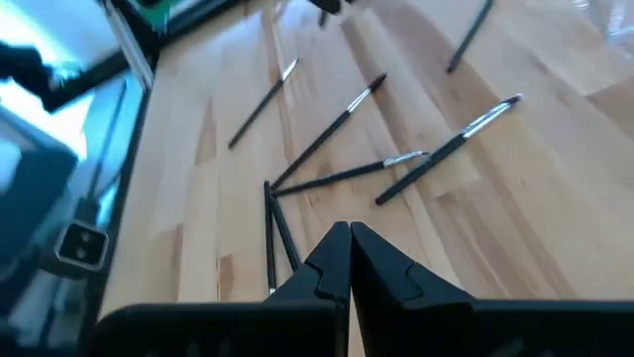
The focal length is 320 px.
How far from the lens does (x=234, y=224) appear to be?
11.57 inches

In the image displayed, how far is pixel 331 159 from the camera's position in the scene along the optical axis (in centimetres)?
28.9

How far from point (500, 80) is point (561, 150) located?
0.079 m

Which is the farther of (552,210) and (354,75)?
(354,75)

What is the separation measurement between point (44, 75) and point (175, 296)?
2.024 feet

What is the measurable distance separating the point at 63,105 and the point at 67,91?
0.029 m

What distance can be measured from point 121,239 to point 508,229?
1.214 ft

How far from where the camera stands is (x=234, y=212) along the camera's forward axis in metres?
0.302

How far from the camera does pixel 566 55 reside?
9.77 inches

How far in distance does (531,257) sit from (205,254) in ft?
0.823

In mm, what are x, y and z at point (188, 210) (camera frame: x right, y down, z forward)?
(-138, 32, 329)

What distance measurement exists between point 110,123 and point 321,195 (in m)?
0.445

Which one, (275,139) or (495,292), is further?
(275,139)

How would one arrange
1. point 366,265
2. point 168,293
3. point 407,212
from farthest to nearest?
point 168,293 > point 407,212 > point 366,265

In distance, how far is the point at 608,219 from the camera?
0.593 feet

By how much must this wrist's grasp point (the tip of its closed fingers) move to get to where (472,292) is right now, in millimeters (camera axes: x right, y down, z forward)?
(78, 48, 80)

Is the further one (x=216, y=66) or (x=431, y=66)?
(x=216, y=66)

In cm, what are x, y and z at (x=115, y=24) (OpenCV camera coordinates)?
(-34.7, -25.9, 53.1)

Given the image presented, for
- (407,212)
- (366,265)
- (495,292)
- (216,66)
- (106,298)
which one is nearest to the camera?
(366,265)

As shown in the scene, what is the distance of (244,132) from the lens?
1.191ft

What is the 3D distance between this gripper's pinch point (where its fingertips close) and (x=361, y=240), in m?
0.021

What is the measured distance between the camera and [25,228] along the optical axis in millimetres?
1319

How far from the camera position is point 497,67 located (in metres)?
0.269

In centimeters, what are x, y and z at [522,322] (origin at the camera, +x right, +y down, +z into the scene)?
(2.2, 1.6, 3.5)

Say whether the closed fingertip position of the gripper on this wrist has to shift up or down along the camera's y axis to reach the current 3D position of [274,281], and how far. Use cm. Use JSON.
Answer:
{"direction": "down", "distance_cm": 5.9}

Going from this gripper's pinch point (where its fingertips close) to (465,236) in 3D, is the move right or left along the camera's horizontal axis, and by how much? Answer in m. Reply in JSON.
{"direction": "right", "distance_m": 0.081}

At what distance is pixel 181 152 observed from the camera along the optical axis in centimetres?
39.2
